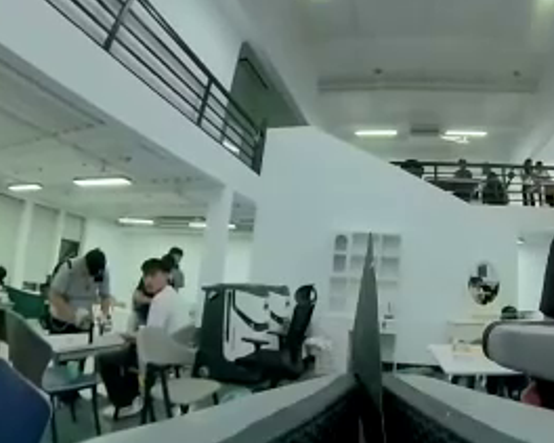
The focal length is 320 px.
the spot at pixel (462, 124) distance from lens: 319.1in
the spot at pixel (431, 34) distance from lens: 205.4in
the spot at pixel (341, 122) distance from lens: 369.6in
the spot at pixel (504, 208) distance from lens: 201.2in
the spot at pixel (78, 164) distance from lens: 197.4in
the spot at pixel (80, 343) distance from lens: 105.5in
